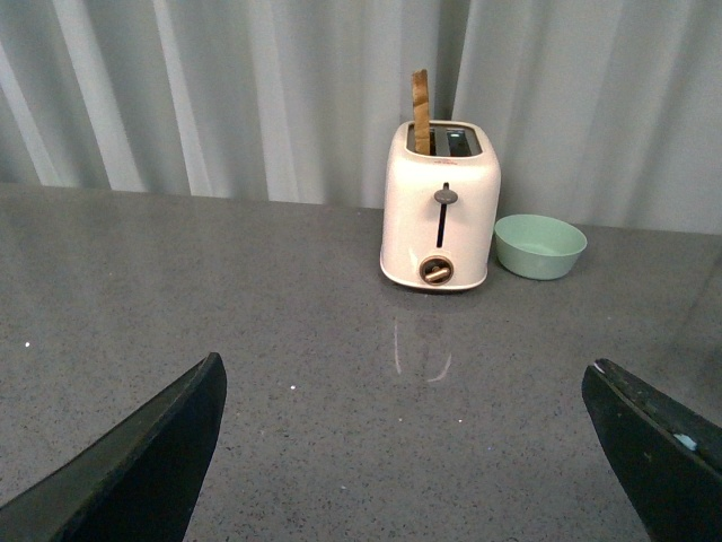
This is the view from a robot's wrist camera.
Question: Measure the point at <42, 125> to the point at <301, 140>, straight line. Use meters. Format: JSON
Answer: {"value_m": 0.475}

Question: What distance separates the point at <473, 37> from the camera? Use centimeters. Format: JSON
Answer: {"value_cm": 61.0}

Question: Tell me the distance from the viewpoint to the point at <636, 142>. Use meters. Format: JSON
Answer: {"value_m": 0.660}

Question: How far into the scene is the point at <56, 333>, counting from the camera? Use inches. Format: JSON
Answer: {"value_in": 19.4}

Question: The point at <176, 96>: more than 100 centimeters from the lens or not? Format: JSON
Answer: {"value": false}

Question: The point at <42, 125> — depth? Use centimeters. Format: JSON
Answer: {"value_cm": 79.2}

